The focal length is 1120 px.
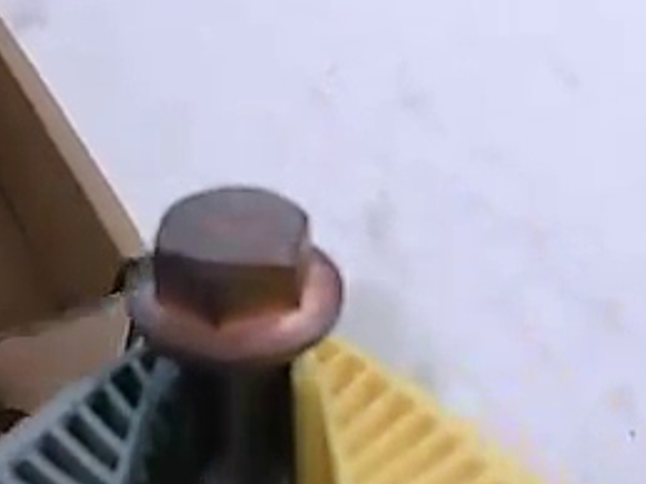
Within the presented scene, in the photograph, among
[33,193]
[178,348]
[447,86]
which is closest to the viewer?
[178,348]

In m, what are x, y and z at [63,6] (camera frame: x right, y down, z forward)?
(-0.081, -0.073, 0.344)

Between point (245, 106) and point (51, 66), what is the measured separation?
0.059 m

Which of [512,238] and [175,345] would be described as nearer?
[175,345]

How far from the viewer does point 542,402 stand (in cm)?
26.6

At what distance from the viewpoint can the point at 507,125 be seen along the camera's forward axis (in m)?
0.332

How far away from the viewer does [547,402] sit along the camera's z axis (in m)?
0.266

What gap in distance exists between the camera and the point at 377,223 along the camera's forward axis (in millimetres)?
297

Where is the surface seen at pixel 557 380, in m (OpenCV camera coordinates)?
(0.055, 0.032, 0.271)

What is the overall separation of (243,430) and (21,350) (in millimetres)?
116

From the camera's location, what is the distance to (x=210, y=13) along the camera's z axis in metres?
0.350

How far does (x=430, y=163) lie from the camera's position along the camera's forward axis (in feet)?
1.038

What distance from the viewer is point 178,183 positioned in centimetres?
29.8

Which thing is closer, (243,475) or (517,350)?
(243,475)

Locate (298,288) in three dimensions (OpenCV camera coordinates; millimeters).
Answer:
(-3, 5, 116)

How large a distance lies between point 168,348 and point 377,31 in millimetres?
254

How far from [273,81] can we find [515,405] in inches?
4.86

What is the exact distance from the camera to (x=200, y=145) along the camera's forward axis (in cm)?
30.9

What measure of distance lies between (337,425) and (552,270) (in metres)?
0.190

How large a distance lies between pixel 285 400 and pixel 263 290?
0.014 metres

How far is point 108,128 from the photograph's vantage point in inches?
12.17

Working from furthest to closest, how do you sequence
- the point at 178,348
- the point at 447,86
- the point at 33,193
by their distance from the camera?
the point at 447,86
the point at 33,193
the point at 178,348

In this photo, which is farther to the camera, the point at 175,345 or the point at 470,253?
the point at 470,253
